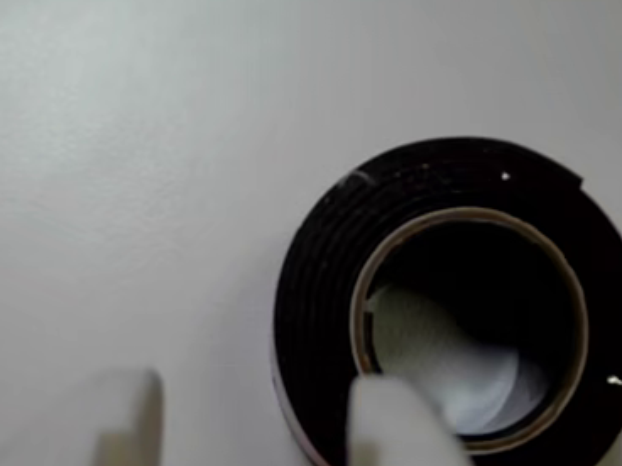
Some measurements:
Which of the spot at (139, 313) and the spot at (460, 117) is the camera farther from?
the spot at (460, 117)

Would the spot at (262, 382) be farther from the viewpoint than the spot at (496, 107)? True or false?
false

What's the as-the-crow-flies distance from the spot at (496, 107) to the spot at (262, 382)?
7.1 in

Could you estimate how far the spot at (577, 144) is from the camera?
9.0 in

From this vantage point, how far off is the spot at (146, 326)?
7.2 in

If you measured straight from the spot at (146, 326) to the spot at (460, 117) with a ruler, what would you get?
7.3 in

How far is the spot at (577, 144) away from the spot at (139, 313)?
9.1 in

